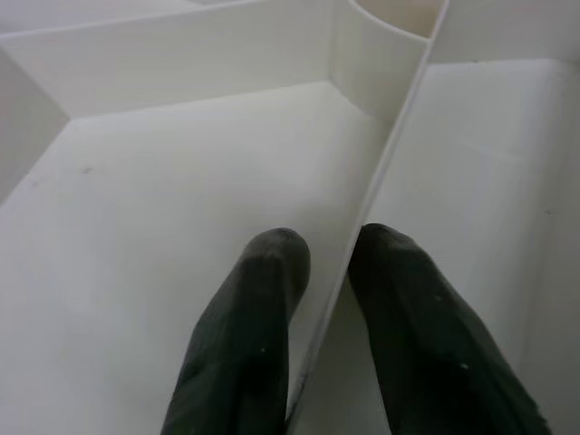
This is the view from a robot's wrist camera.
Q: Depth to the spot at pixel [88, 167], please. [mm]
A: Approximately 164 mm.
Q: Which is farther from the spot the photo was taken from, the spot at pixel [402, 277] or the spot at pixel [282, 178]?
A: The spot at pixel [282, 178].
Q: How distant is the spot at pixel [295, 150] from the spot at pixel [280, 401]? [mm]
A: Approximately 104 mm.
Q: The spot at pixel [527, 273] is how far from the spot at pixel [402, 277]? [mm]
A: Approximately 67 mm.
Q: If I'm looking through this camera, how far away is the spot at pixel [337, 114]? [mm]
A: Approximately 156 mm.
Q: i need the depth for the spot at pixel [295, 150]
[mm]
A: Approximately 150 mm.
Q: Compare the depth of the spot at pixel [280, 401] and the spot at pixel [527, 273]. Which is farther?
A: The spot at pixel [527, 273].
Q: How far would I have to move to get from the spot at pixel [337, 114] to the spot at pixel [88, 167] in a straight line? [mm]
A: Approximately 112 mm.
